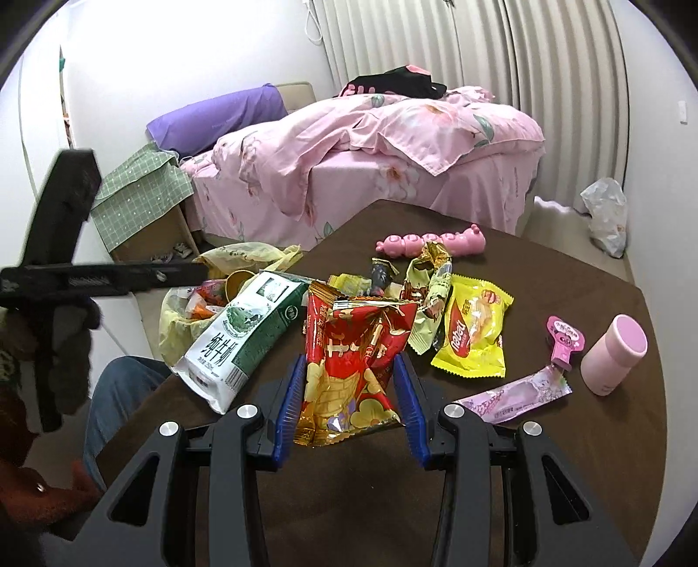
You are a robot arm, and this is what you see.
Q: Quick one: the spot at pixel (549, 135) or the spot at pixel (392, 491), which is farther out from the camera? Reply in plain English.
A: Looking at the spot at pixel (392, 491) and the spot at pixel (549, 135), the one further back is the spot at pixel (549, 135).
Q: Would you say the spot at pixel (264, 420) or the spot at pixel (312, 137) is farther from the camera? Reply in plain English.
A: Between the spot at pixel (264, 420) and the spot at pixel (312, 137), the more distant from the lens is the spot at pixel (312, 137).
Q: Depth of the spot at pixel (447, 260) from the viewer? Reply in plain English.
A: The spot at pixel (447, 260) lies at roughly 28.6 cm from the camera.
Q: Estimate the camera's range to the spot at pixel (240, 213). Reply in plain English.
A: Along the camera's viewing axis, the spot at pixel (240, 213) is 105.5 cm out.
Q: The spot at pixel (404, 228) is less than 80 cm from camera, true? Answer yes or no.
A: yes
